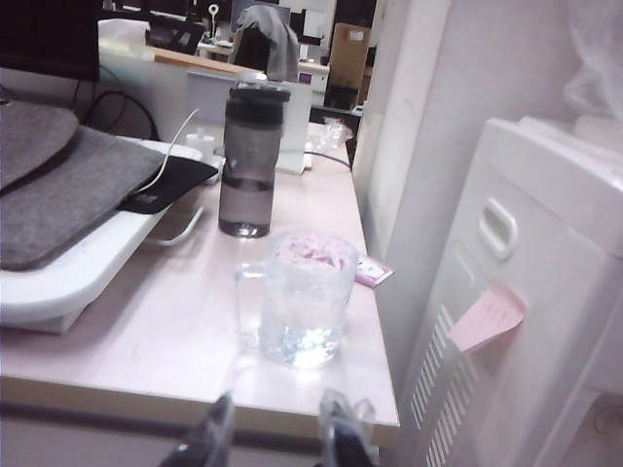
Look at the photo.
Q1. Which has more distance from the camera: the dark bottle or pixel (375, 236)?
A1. pixel (375, 236)

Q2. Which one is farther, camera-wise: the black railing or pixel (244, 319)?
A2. Black railing not visible

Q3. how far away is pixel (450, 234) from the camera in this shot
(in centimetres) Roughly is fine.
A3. 57

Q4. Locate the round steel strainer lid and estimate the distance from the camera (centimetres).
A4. Can't see any round steel strainer lid

